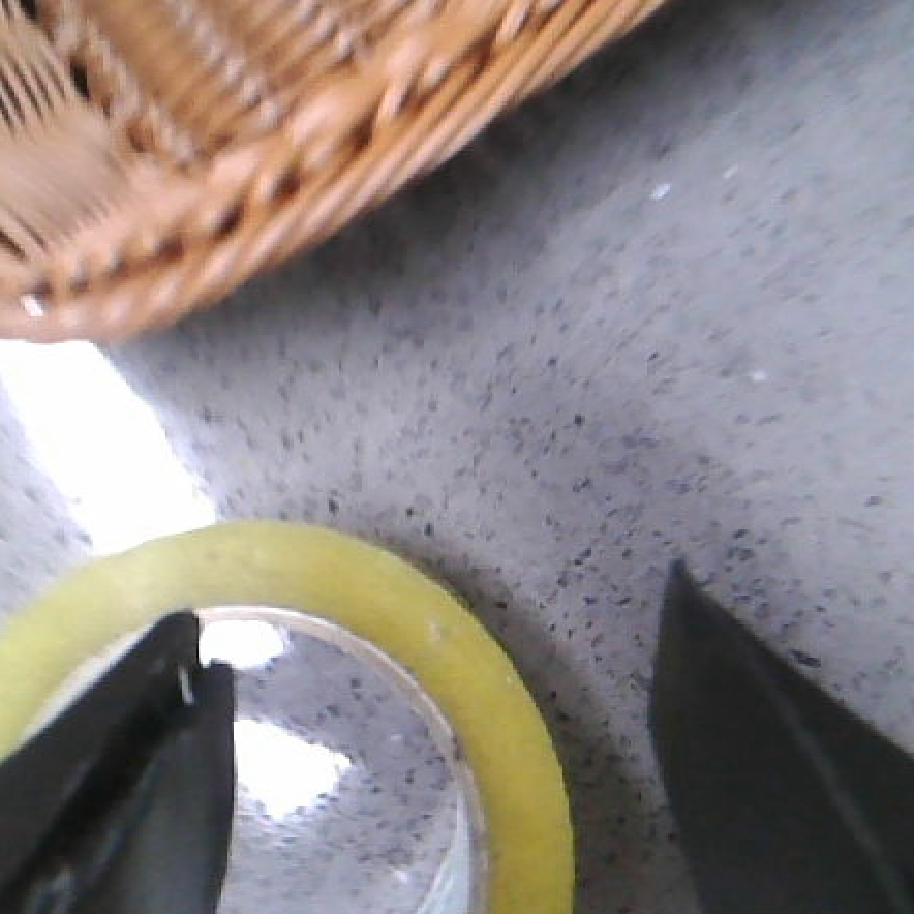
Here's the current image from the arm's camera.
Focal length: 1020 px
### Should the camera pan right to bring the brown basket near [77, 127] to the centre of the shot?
no

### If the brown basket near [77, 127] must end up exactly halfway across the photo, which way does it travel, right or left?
right

